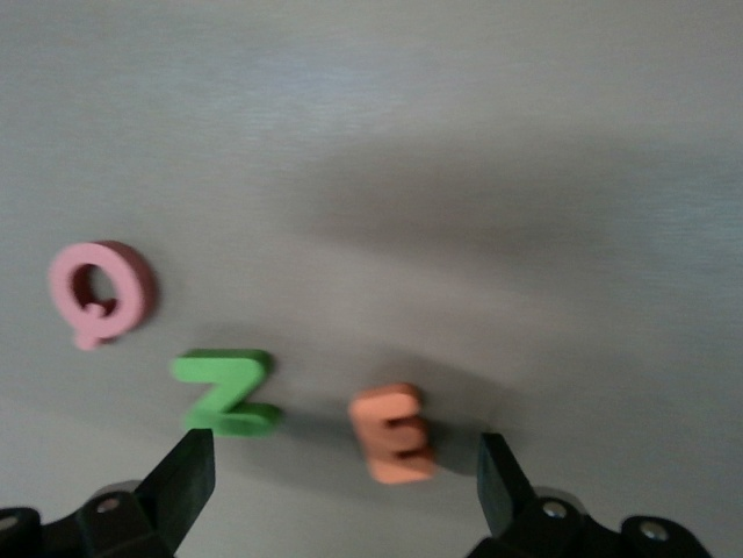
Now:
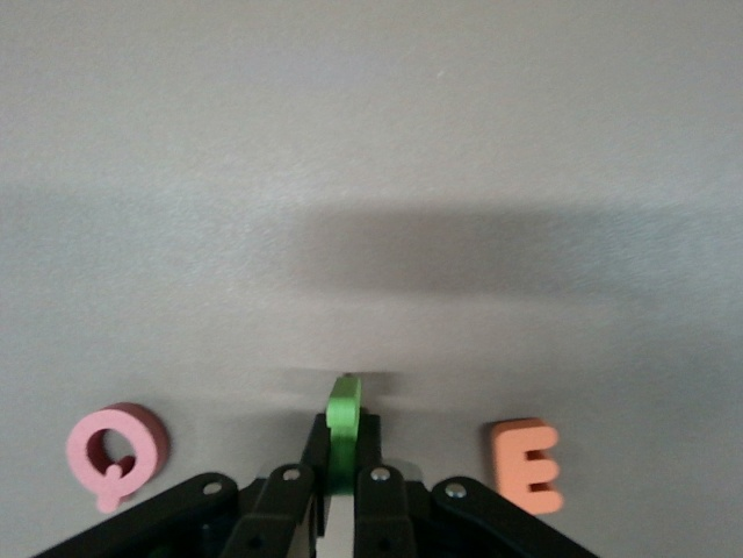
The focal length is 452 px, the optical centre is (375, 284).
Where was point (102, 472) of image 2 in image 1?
[82, 308]
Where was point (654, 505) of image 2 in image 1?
[664, 494]
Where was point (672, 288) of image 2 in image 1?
out of view
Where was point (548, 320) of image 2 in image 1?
[614, 263]
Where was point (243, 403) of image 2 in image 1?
[241, 273]
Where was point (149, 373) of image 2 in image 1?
[146, 215]
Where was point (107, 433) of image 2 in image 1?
[94, 269]
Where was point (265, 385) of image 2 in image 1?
[269, 259]
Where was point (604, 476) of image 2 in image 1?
[619, 451]
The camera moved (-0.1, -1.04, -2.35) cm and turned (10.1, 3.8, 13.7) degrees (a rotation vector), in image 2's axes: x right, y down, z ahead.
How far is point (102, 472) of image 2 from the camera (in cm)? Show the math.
Same point in image 1: (82, 308)
Lens distortion: small
With the camera's turn undone = (82, 308) rotated by (-10.1, -3.8, -13.7) degrees = (50, 472)
Disparity in x = 50 - 102 = -52 px
Pixels from centre = 50 - 375 = -325 px
Depth = (focal length × move right - pixels from centre × move ahead) / disparity = (452 × (-0.1) - (-325) × (-2.35)) / (-52) = (-45.2 - 763.75) / (-52) = -808.95 / (-52) = 15.6 cm
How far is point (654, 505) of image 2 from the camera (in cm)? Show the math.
Same point in image 1: (664, 494)
Lens distortion: small
With the camera's turn undone = (664, 494) rotated by (-10.1, -3.8, -13.7) degrees = (699, 509)
Disparity in x = 699 - 654 = 45 px
Pixels from centre = 699 - 375 = 324 px
Depth = (focal length × move right - pixels from centre × move ahead) / disparity = (452 × (-0.1) - 324 × (-2.35)) / 45 = (-45.2 - (-761.4)) / 45 = 716.2 / 45 = 15.9 cm
